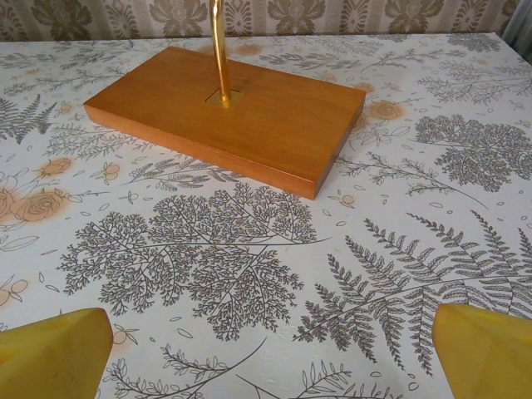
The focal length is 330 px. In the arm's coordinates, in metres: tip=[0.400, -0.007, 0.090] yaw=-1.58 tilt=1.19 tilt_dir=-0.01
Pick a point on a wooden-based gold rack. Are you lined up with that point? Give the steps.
Wooden-based gold rack: pixel (224, 116)
Spot straight below the gripper: (274, 388)
Gap right in the image ≈ -0.035 m
Gap up in the image ≈ 0.188 m
Image right, in the arm's axes = (cos(yaw), sin(yaw)) = (cos(-1.58), sin(-1.58)) = (-0.009, -1.000)
Image up, in the arm's axes = (-sin(yaw), cos(yaw)) = (1.000, -0.009)
Move = gap right · image right + gap up · image up = -0.035 · (-0.009, -1.000) + 0.188 · (1.000, -0.009) = (0.188, 0.033) m
Goal = tip + move = (0.400, -0.007) + (0.188, 0.033) = (0.588, 0.026) m
Distance to move = √(0.188² + 0.033²) = 0.191 m
Lined up (within 0.02 m)? 0.191 ≥ 0.02, so no
